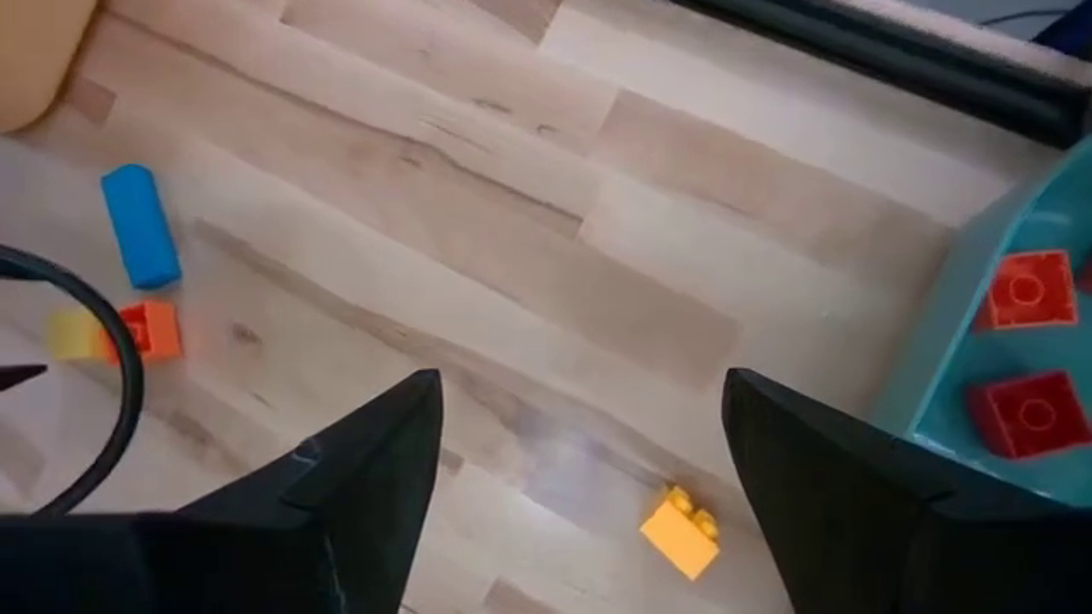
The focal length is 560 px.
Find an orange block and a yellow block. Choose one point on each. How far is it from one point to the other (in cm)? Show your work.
Orange block: pixel (1029, 299), depth ≈ 24.0 cm
Yellow block: pixel (679, 529), depth ≈ 24.8 cm
Difference across the image ≈ 18.3 cm
Depth difference = 24.8 − 24.0 = 0.8 cm
Total distance = √(difference across the image² + depth difference²) = √(18.3² + 0.8²) = 18.3 cm
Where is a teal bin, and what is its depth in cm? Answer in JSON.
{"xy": [1007, 224], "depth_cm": 19.9}
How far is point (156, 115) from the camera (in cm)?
35.7
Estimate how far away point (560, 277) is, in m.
0.301
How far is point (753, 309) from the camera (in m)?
0.282
